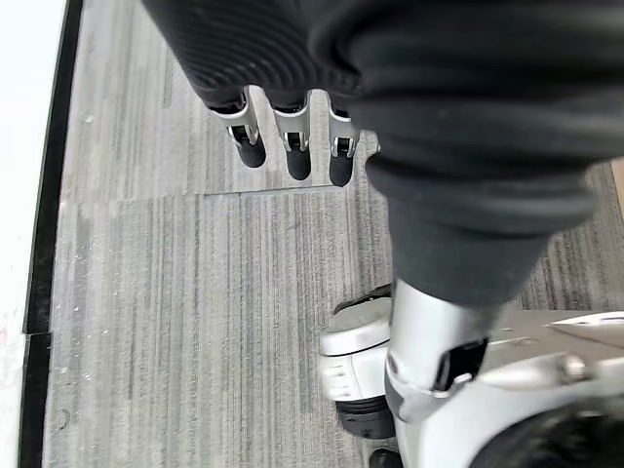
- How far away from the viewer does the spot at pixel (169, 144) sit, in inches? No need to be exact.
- 27 inches
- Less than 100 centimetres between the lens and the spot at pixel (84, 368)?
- Yes
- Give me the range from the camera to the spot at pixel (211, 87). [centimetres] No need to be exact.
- 9 centimetres
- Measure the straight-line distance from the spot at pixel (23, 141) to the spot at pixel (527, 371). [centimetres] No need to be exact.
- 92 centimetres
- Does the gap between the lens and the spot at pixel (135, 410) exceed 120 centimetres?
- No
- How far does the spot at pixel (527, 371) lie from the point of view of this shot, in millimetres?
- 158 millimetres
